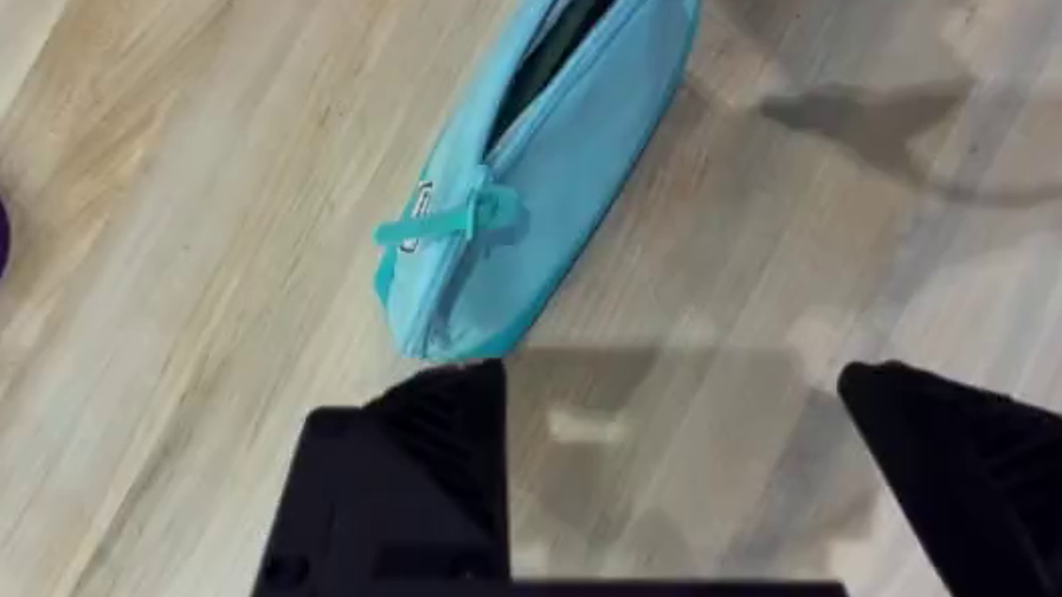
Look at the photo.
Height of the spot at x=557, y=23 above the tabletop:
3.9 inches
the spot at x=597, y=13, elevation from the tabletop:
3.7 inches
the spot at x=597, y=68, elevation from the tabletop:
3.5 inches
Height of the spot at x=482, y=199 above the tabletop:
4.1 inches
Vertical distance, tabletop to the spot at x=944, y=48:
0.0 inches
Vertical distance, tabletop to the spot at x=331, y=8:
0.0 inches
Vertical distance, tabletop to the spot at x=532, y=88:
3.8 inches
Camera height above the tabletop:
14.1 inches
